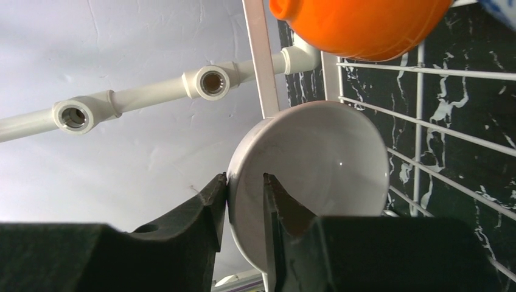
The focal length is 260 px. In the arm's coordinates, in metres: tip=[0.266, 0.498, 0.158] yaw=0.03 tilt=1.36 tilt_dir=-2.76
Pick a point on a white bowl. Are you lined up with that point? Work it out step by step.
White bowl: pixel (316, 145)
Where the gripper would land if lowered straight down: (446, 133)
Offset right in the image ≈ -0.018 m
Offset up in the image ≈ -0.020 m
Image right, in the arm's axes = (cos(yaw), sin(yaw)) = (cos(0.03), sin(0.03)) = (1.000, 0.030)
Image up, in the arm's axes = (-sin(yaw), cos(yaw)) = (-0.030, 1.000)
Move = offset right · image right + offset up · image up = -0.018 · (1.000, 0.030) + (-0.020) · (-0.030, 1.000) = (-0.017, -0.021) m
New position = tip + move = (0.266, 0.498) + (-0.017, -0.021) = (0.249, 0.477) m
Length of the move = √((-0.017)² + (-0.021)²) = 0.027 m
Lined up (within 0.02 m)? 0.027 ≥ 0.02, so no
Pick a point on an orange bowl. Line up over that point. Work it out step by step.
Orange bowl: pixel (371, 30)
Where the gripper would land if lowered straight down: (446, 133)
Offset right in the image ≈ -0.038 m
Offset up in the image ≈ 0.058 m
Image right, in the arm's axes = (cos(yaw), sin(yaw)) = (cos(0.03), sin(0.03)) = (1.000, 0.030)
Image up, in the arm's axes = (-sin(yaw), cos(yaw)) = (-0.030, 1.000)
Move = offset right · image right + offset up · image up = -0.038 · (1.000, 0.030) + 0.058 · (-0.030, 1.000) = (-0.040, 0.057) m
New position = tip + move = (0.266, 0.498) + (-0.040, 0.057) = (0.226, 0.555) m
Length of the move = √((-0.040)² + 0.057²) = 0.070 m
Already lined up (within 0.02 m)? 0.070 ≥ 0.02, so no
